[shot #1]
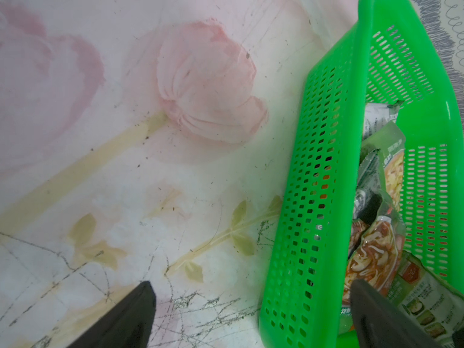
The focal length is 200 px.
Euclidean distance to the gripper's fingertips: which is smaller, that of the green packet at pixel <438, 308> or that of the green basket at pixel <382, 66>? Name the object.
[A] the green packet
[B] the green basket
[A]
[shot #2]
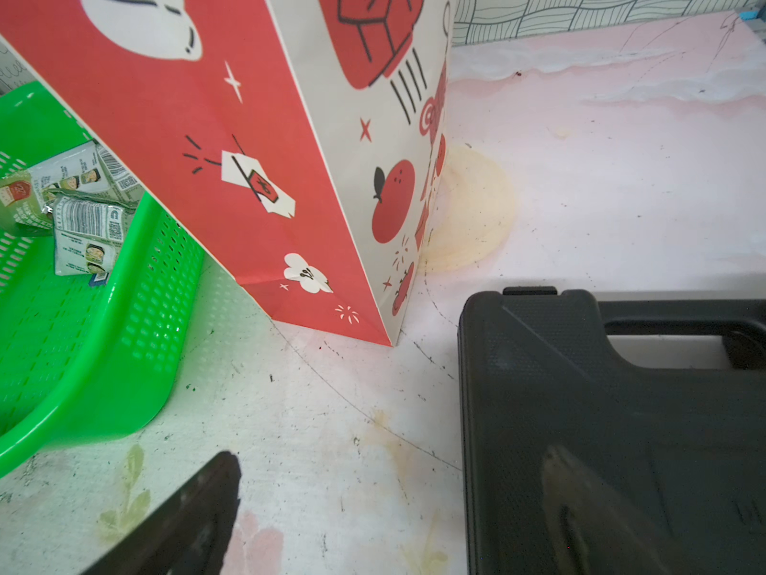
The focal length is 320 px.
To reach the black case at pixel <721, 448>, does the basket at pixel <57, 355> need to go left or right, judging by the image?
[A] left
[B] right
[B]
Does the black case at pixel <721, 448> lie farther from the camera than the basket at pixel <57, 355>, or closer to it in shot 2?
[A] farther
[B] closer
[B]
